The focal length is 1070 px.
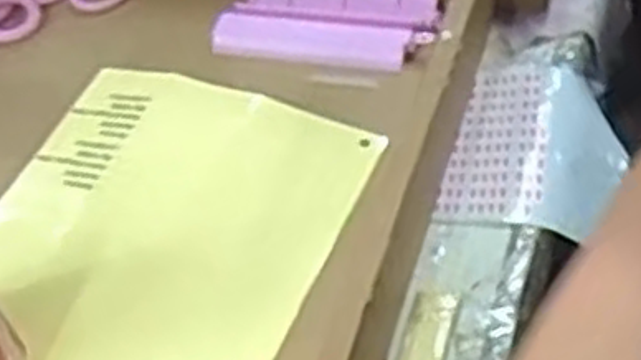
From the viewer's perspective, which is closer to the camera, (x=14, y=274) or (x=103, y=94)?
(x=14, y=274)

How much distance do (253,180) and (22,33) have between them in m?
0.20

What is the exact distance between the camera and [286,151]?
55.2cm

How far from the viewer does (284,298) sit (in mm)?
529

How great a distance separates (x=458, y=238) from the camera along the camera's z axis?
1.651 ft

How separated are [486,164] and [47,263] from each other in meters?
0.22

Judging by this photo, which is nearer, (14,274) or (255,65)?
(14,274)

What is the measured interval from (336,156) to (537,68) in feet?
0.40

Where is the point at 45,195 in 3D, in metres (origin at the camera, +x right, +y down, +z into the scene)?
(-0.137, 0.008, 0.541)

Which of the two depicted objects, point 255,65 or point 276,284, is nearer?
point 276,284

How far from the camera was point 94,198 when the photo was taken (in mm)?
538

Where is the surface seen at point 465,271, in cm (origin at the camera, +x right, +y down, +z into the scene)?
(6.6, 4.2, 48.8)

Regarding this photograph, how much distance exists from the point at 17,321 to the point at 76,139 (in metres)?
0.10

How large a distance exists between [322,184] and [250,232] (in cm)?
4.4

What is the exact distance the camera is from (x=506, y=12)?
60.5cm

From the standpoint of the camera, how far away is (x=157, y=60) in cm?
59.6

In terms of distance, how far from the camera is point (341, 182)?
545mm

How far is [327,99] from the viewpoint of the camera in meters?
0.57

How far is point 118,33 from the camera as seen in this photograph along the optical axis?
63.2cm

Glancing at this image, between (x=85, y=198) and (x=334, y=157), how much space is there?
0.13 meters

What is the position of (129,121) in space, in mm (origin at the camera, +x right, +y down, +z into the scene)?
(-99, -30, 560)
